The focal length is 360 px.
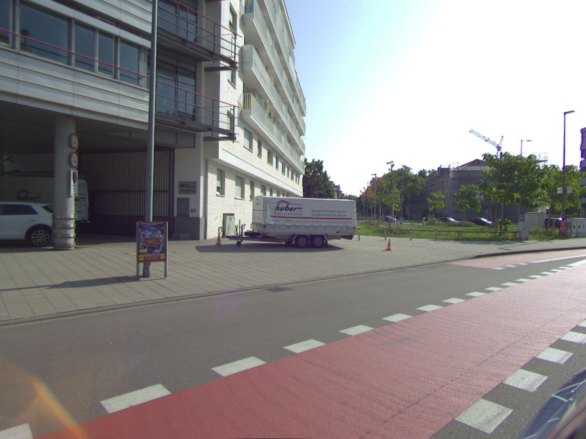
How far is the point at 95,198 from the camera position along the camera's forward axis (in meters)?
18.5

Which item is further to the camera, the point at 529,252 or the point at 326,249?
the point at 529,252

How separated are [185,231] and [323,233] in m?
6.75

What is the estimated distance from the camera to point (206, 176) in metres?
17.7

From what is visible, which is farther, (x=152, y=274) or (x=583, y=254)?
(x=583, y=254)

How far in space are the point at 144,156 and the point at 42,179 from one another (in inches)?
179

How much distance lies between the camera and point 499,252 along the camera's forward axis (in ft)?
53.5

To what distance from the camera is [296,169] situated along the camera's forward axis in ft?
158

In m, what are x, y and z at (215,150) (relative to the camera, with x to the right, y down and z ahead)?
(-3.76, -3.23, 17.46)

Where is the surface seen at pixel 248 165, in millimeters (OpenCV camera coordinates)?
(-2855, -3351, 23092)

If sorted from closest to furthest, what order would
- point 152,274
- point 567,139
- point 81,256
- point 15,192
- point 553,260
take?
point 152,274
point 81,256
point 553,260
point 15,192
point 567,139

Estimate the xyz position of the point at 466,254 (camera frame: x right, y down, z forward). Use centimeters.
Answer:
(696, 135, 1513)

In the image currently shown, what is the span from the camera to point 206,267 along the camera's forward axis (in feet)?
32.0

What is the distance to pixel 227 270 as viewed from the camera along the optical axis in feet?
31.0

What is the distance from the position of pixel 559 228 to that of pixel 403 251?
2393 cm

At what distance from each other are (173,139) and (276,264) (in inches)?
347

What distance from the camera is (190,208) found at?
1736 cm

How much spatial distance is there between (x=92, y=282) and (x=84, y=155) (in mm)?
13910

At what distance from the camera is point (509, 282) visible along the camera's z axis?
8.99 metres

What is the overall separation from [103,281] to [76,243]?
7524 millimetres

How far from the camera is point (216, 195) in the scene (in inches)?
742

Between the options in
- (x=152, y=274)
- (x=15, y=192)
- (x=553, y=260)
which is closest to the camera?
(x=152, y=274)

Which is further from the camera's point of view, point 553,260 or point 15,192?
point 15,192
